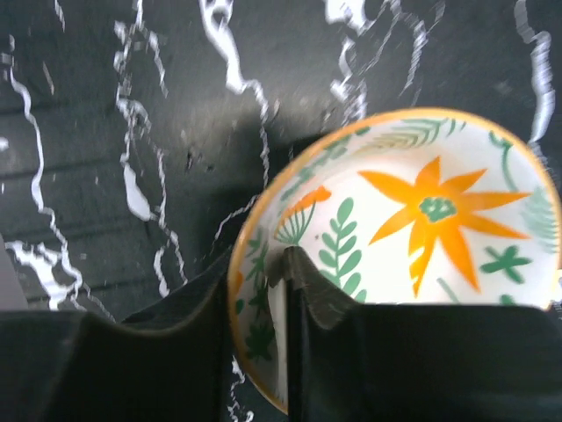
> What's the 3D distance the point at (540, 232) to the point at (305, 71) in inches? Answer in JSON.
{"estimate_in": 4.6}
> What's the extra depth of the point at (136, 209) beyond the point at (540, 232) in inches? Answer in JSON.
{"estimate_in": 1.1}
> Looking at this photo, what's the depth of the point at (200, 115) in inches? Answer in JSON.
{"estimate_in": 6.1}
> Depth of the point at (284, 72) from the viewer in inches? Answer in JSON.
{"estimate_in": 6.0}
